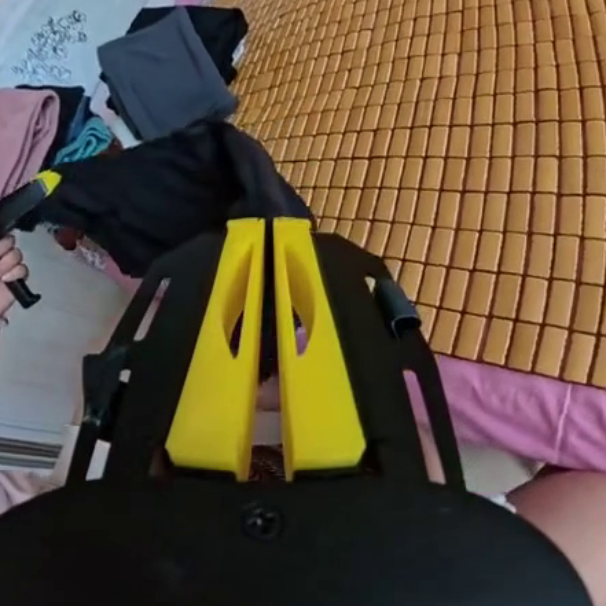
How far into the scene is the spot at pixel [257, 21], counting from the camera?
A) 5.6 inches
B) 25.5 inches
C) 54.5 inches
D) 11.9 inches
B
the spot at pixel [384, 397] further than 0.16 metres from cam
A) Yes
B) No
B
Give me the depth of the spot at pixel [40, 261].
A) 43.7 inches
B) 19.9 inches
A
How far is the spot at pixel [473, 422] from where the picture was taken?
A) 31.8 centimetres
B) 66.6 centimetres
A
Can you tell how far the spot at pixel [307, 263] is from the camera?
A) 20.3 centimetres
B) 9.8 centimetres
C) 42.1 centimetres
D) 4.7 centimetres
B
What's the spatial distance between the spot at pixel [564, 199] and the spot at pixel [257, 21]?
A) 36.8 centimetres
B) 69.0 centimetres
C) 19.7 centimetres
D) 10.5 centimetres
B
